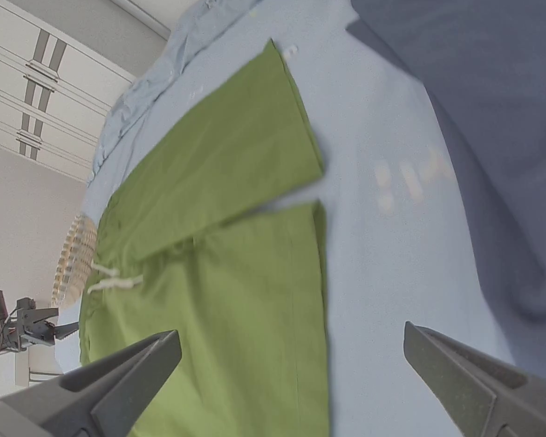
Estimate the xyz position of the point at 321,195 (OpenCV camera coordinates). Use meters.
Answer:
(0.035, -0.016, 0.173)

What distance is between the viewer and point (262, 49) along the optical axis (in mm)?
321

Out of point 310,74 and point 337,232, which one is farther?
point 310,74

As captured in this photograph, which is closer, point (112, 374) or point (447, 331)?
point (112, 374)

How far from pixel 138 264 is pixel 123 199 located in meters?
0.250

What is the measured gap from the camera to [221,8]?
474mm

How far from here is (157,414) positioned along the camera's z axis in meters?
0.198

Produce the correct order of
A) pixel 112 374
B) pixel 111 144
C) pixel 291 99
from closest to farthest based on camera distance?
pixel 112 374, pixel 291 99, pixel 111 144

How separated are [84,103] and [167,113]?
1321 millimetres

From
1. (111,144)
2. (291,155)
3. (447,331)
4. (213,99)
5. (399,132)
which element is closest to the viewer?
(447,331)

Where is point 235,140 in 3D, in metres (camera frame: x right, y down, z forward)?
(-0.039, -0.079, 0.239)

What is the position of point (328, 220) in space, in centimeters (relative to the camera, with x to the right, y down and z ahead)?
(3.8, 0.1, 16.3)

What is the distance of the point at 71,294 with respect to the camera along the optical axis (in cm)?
47.3

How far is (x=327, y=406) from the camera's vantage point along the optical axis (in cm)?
12.0

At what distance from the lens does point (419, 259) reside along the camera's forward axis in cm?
11.8

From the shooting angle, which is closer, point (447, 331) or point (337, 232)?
point (447, 331)

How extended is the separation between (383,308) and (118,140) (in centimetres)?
108.4

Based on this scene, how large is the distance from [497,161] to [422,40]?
12.5 cm

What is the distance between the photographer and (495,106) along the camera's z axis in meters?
0.097

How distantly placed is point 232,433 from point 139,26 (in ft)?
6.408

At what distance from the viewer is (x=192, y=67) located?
0.536 meters

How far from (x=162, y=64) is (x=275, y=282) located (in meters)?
0.762

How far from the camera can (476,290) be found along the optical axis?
9.4cm
